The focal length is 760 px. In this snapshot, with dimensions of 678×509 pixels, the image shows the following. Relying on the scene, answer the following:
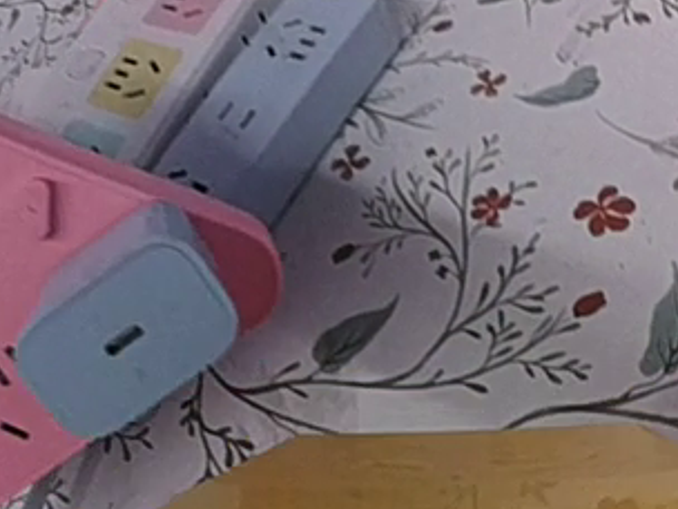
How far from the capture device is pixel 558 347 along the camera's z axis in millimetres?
196

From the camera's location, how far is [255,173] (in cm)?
24.9

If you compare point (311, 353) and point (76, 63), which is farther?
point (76, 63)

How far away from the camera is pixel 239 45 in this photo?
29.8 centimetres

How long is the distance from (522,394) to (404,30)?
0.507 ft

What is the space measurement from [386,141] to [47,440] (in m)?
0.148

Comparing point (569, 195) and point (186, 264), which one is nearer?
point (186, 264)

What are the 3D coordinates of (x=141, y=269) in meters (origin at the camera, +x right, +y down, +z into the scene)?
(-0.036, 0.003, 0.136)

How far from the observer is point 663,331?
0.184 m

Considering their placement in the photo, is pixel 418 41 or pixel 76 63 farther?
pixel 76 63

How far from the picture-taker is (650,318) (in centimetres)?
18.7

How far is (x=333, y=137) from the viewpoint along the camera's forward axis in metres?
0.272

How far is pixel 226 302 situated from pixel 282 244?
4.70 inches

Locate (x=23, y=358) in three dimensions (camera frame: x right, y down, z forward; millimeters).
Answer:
(-59, 19, 134)

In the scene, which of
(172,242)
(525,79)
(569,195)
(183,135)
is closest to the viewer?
(172,242)

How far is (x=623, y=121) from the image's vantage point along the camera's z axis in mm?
219

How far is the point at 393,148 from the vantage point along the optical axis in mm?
257

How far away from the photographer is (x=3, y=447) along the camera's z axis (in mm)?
179

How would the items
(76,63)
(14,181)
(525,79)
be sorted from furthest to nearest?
1. (76,63)
2. (525,79)
3. (14,181)

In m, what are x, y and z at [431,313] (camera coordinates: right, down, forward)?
(0.027, 0.017, 0.220)

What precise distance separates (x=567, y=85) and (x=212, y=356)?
153 millimetres

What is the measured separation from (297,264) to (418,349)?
57 mm

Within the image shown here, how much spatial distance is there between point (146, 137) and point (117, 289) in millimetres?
154
